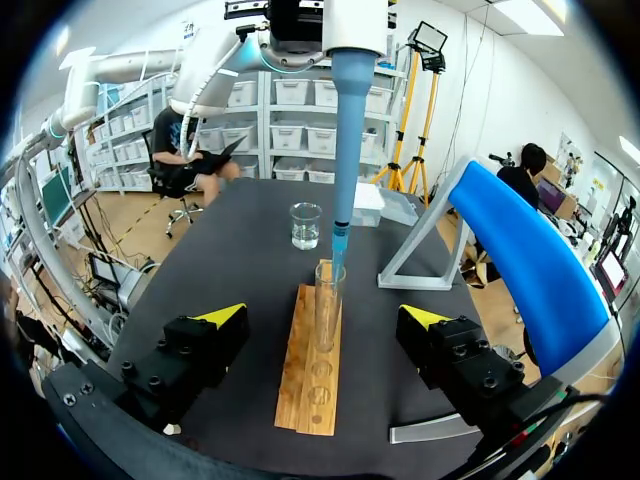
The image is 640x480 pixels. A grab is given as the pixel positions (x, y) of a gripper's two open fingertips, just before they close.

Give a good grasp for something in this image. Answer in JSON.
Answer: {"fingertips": [[285, 223], [325, 224]]}

